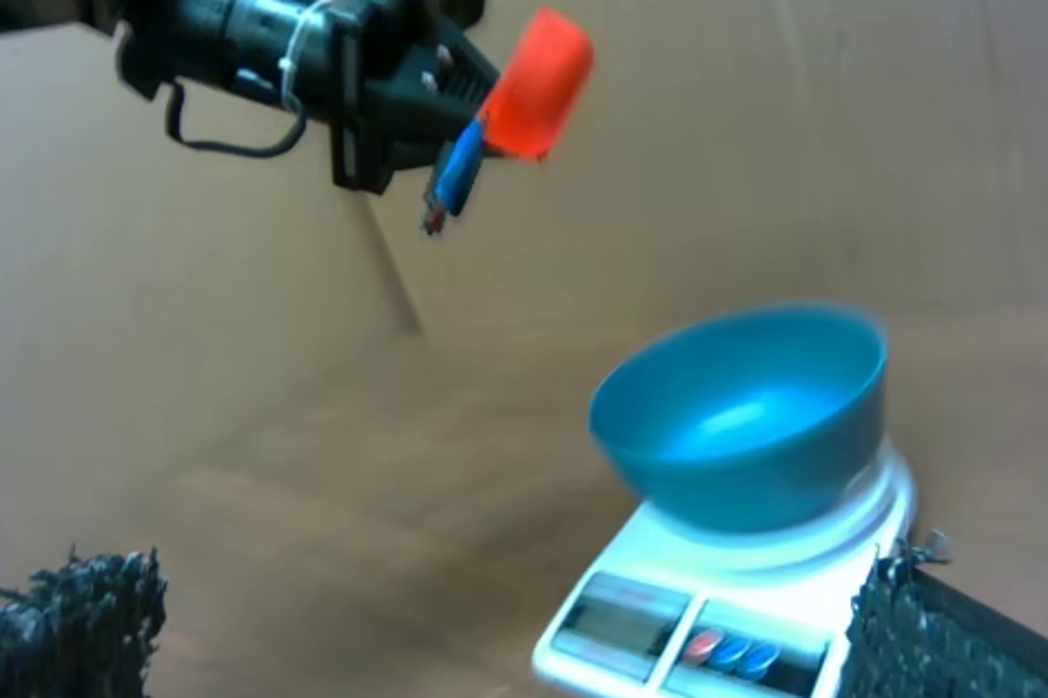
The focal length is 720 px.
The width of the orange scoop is 3.2 centimeters.
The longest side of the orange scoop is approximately 6.0 centimeters.
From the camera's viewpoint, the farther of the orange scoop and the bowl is the bowl.
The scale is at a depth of 35.2 centimeters.
